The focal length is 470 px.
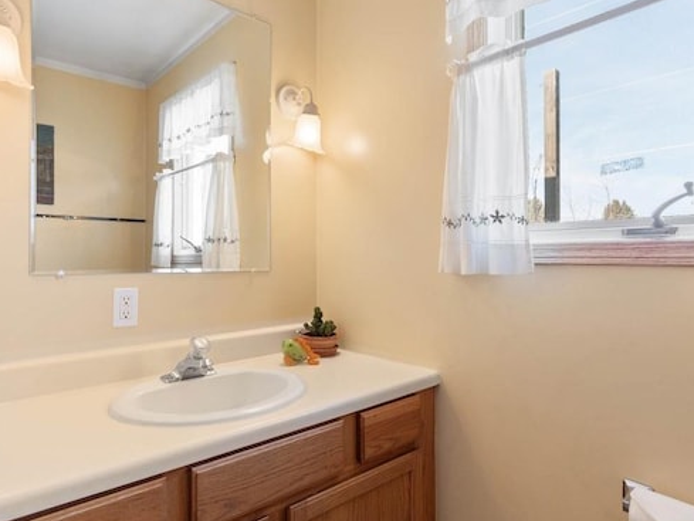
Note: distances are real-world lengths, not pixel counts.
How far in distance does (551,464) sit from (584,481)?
0.08 metres

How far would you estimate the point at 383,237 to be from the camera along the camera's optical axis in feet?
5.33

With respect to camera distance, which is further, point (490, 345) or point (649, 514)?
point (490, 345)

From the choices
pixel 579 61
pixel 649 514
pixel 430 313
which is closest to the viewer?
pixel 649 514

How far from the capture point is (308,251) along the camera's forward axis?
190 centimetres

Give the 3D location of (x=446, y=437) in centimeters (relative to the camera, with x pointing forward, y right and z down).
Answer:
(146, 31, 55)

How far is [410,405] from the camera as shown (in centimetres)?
138

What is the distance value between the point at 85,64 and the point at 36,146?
0.95ft

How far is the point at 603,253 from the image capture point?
1.10 metres

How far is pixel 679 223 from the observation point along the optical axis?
3.44ft

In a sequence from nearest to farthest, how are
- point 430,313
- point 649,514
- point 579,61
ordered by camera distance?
point 649,514, point 579,61, point 430,313

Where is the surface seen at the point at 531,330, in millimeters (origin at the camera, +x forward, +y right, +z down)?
(1249, 492, 185)

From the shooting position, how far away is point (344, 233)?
5.86 feet

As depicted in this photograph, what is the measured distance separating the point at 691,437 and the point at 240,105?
1626 mm

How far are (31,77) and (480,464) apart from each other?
64.7 inches

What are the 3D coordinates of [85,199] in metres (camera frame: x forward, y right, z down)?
(1.39, -0.76, -0.18)

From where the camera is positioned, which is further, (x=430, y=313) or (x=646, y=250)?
(x=430, y=313)

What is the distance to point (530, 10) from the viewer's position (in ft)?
4.36

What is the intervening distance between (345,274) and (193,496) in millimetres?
983

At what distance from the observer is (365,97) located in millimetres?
1681

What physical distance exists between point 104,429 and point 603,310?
1.16 m

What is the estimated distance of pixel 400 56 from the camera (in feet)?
5.11
